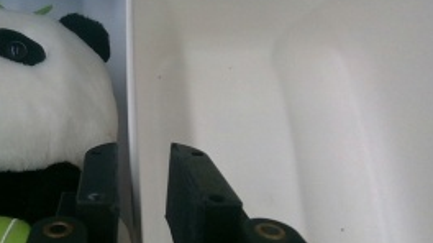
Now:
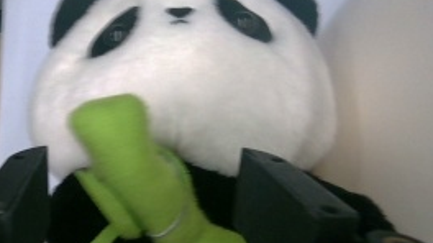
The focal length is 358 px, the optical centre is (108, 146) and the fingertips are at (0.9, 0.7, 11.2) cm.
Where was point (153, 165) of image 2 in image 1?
out of view
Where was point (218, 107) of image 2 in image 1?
out of view
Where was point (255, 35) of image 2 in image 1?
[23, 59]
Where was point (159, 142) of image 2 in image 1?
out of view
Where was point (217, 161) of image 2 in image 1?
out of view
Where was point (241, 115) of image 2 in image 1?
out of view
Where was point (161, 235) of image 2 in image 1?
out of view
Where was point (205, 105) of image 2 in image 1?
out of view
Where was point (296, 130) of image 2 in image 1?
[51, 131]
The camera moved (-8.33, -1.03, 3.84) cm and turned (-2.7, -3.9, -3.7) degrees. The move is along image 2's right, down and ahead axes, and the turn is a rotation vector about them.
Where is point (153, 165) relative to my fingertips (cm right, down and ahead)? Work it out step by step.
Match in image 1: out of view, so can't triangulate
Estimated depth ≈ 9.2 cm
Right of the camera = (x - centre x) * depth / focal length = (153 - 108) * 9.2 / 358 = 1.2 cm
Down from the camera = (y - centre y) * depth / focal length = (165 - 146) * 9.2 / 358 = 0.5 cm
Offset = (right, down, depth) - fingertips = (1.2, 0.5, 9.2) - (0.9, 0.7, 11.2) = (0.3, -0.2, -2.0) cm
Between the fingers? yes
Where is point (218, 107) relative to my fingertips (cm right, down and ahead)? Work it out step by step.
Match in image 1: out of view, so can't triangulate
Estimated depth ≈ 11.7 cm
Right of the camera = (x - centre x) * depth / focal length = (218 - 108) * 11.7 / 358 = 3.6 cm
Down from the camera = (y - centre y) * depth / focal length = (107 - 146) * 11.7 / 358 = -1.3 cm
Offset = (right, down, depth) - fingertips = (3.6, -1.3, 11.7) - (0.9, 0.7, 11.2) = (2.7, -2.0, 0.5) cm
Between the fingers? maybe
